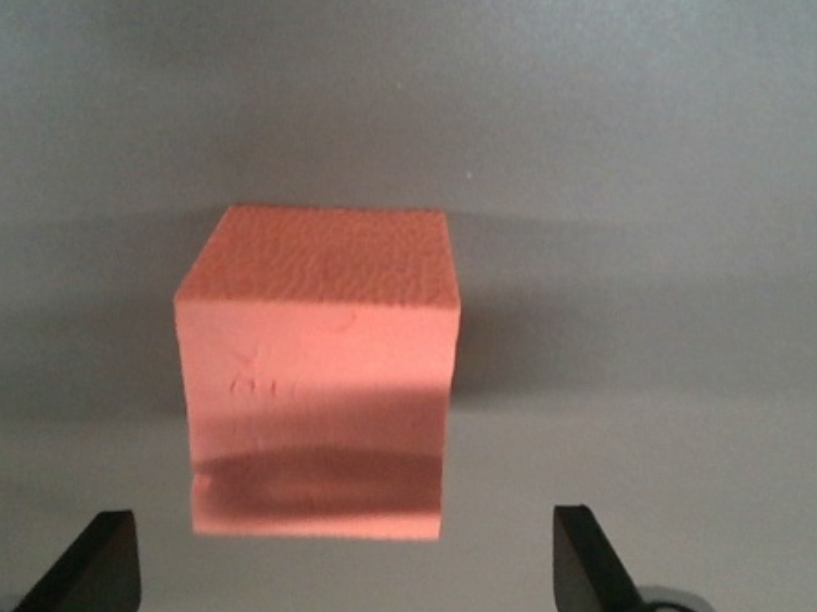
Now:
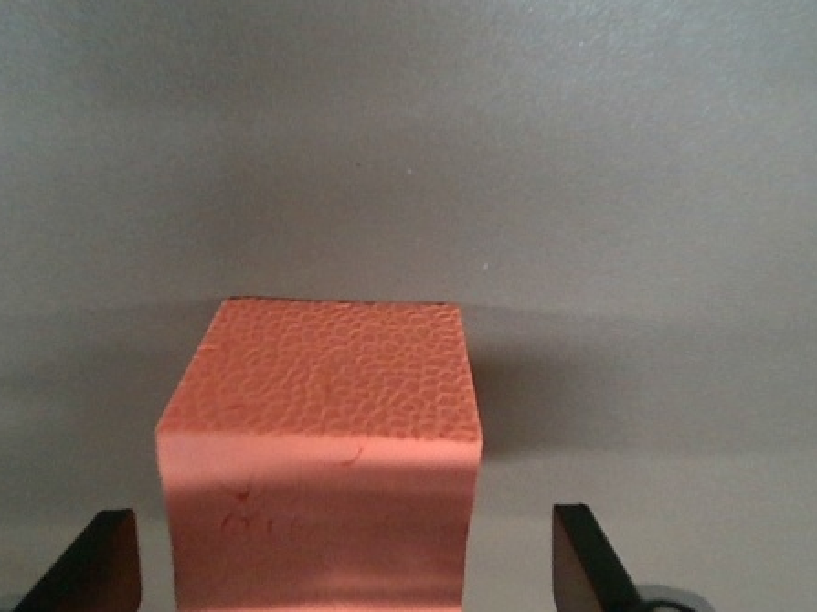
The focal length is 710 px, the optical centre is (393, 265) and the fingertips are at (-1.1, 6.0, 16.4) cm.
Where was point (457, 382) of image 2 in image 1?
[441, 267]
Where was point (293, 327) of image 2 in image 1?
[293, 226]
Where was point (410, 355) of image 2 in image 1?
[399, 247]
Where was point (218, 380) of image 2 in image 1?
[227, 264]
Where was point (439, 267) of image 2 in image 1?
[426, 176]
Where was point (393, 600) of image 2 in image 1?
[383, 459]
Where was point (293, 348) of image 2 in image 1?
[293, 241]
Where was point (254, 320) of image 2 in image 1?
[259, 221]
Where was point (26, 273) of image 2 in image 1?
[48, 182]
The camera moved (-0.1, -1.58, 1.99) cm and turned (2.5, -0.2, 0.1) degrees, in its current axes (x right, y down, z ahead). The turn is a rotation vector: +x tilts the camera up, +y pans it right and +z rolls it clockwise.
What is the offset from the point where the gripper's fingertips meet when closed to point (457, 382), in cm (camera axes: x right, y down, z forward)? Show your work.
Same point in image 1: (441, 267)
Lens distortion: small
Without the rotation = (441, 267) rotated by (-2.5, 0.2, -0.1) degrees = (444, 298)
Disparity in y = 298 − 382 = -84 px
Pixels from centre = 298 − 265 = 33 px
Depth = (focal length × move down − pixels from centre × move ahead) ÷ disparity = (710 × (-1.58) − 33 × 1.99) ÷ (-84) = (-1121.8 − 65.67) ÷ (-84) = -1187.47 ÷ (-84) = 14.1 cm
Right of the camera = (x − centre x) × depth ÷ focal length = (457 − 393) × 14.1 ÷ 710 = 1.3 cm
Down from the camera = (y − centre y) × depth ÷ focal length = (382 − 265) × 14.1 ÷ 710 = 2.3 cm
Offset = (right, down, depth) − fingertips = (1.3, 2.3, 14.1) − (-1.1, 6.0, 16.4) = (2.4, -3.7, -2.3) cm
Is that point where the fingertips would close? no
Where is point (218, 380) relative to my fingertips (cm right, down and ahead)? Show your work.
Same point in image 1: (227, 264)
Lens distortion: small
Without the rotation = (227, 264) rotated by (-2.5, 0.2, -0.1) degrees = (229, 295)
Disparity in y = 295 − 380 = -85 px
Pixels from centre = 295 − 265 = 30 px
Depth = (focal length × move down − pixels from centre × move ahead) ÷ disparity = (710 × (-1.58) − 30 × 1.99) ÷ (-85) = (-1121.8 − 59.7) ÷ (-85) = -1181.5 ÷ (-85) = 13.9 cm
Right of the camera = (x − centre x) × depth ÷ focal length = (218 − 393) × 13.9 ÷ 710 = -3.4 cm
Down from the camera = (y − centre y) × depth ÷ focal length = (380 − 265) × 13.9 ÷ 710 = 2.3 cm
Offset = (right, down, depth) − fingertips = (-3.4, 2.3, 13.9) − (-1.1, 6.0, 16.4) = (-2.3, -3.7, -2.5) cm
Is that point where the fingertips would close? no
